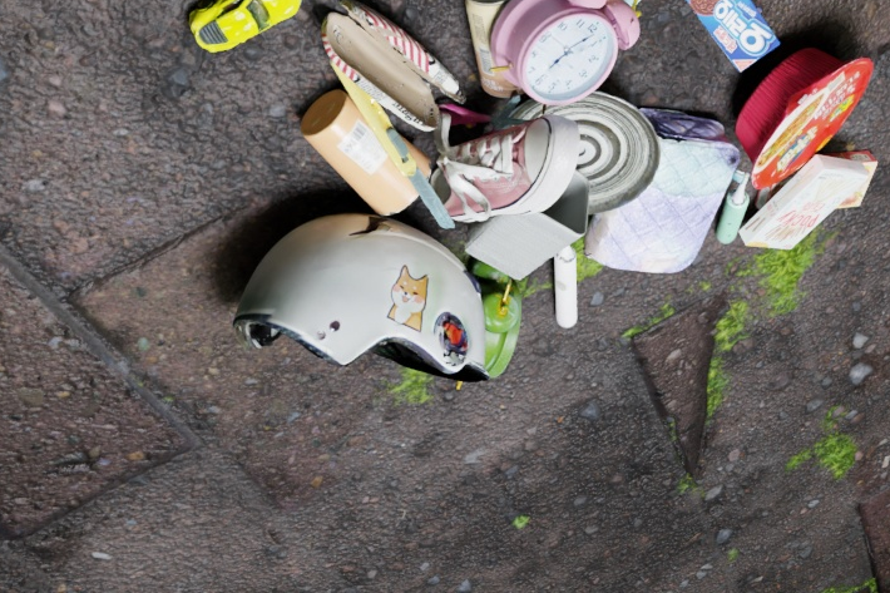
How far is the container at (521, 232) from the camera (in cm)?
124.2
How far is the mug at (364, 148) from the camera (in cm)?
114.1
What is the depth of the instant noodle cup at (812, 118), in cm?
130.6
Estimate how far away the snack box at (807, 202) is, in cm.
142.3
